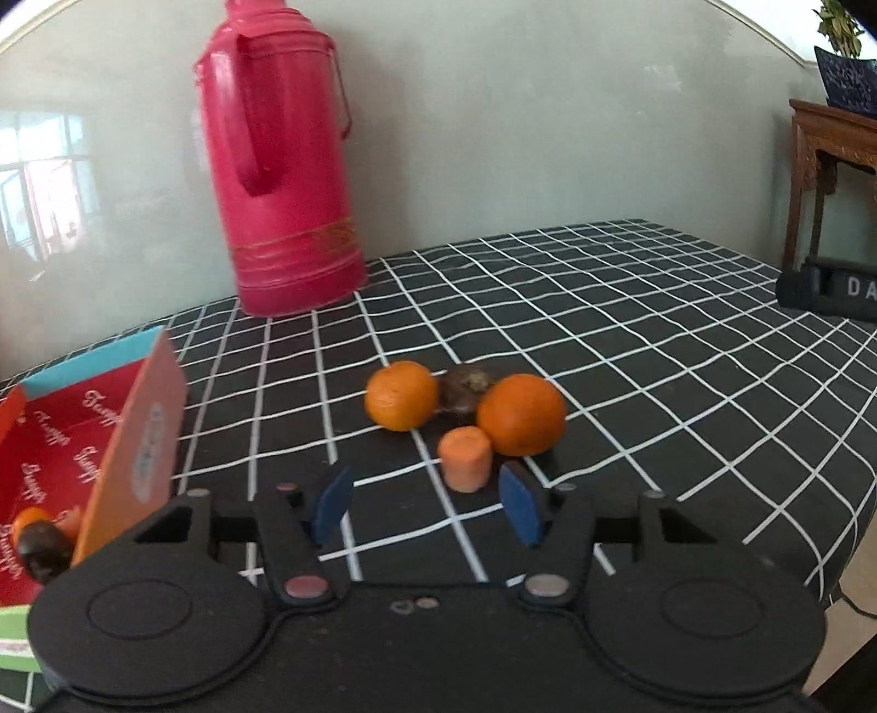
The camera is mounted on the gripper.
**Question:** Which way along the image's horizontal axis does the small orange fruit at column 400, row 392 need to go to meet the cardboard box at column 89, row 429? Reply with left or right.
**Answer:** left

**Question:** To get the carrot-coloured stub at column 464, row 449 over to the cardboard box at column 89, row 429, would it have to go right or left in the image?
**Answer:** left

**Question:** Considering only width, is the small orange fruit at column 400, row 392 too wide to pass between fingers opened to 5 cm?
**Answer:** no

